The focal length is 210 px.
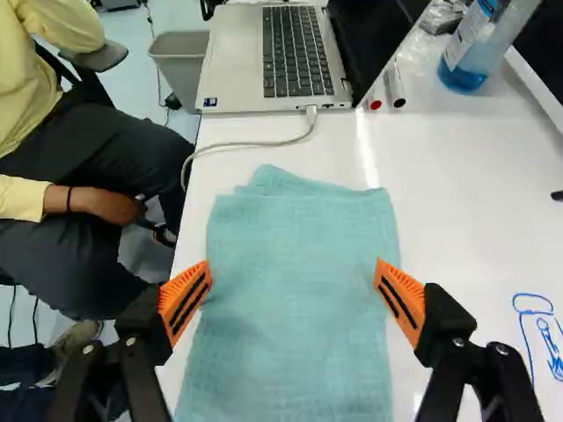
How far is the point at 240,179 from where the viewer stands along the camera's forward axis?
25.4 centimetres

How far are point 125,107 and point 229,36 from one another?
5.129 feet

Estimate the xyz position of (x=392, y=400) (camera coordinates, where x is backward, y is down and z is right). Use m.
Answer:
(-0.164, 0.144, 0.081)

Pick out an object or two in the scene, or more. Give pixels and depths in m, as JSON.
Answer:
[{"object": "bench", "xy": [476, 175], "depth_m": 0.261}, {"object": "green towel", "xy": [295, 325], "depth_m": 0.172}, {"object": "laptop", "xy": [265, 66], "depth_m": 0.330}]

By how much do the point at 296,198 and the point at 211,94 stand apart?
0.692ft

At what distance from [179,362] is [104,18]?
3.375 metres

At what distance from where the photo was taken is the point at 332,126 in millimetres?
292

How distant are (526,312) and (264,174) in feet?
0.963

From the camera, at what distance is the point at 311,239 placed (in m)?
0.208

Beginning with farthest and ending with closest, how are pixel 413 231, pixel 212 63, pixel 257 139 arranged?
pixel 212 63 → pixel 257 139 → pixel 413 231

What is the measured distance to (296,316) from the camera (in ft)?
0.576

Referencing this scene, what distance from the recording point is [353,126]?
0.292 meters

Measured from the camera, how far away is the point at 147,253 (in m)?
0.994

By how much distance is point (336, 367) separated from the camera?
0.163 meters

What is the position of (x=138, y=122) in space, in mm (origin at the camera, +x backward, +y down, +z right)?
(-491, -227, -356)

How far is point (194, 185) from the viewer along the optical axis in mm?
251

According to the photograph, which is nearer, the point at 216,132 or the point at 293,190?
the point at 293,190

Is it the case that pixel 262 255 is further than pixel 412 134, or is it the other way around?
pixel 412 134
